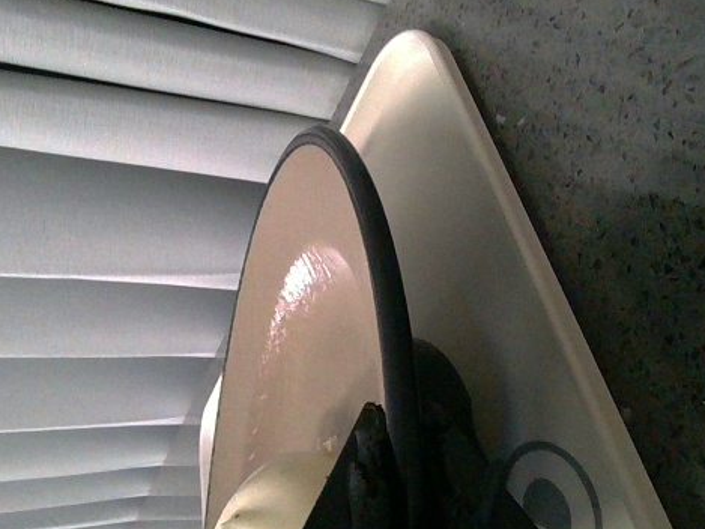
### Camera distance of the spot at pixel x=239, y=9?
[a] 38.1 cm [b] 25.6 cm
[b]

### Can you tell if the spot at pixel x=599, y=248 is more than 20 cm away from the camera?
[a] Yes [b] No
[b]

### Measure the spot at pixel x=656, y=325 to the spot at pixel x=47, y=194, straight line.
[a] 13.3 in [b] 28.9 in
[a]

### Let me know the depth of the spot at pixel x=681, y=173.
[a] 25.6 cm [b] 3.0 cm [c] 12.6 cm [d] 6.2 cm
[c]

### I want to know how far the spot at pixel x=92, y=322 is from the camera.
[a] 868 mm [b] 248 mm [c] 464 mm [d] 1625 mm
[c]

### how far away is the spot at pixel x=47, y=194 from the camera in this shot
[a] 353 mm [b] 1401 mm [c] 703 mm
[a]

